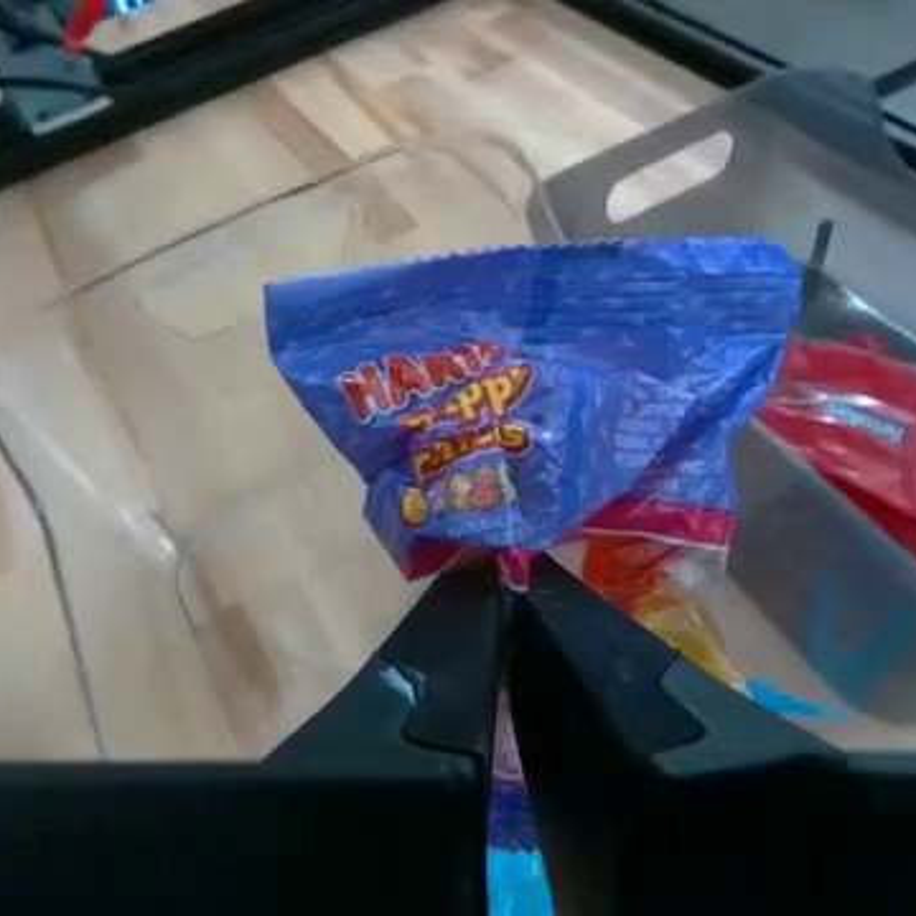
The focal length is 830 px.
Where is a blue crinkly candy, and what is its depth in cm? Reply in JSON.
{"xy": [530, 410], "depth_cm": 9.9}
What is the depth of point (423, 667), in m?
0.072
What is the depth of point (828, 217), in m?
0.327
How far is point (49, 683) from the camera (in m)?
0.280
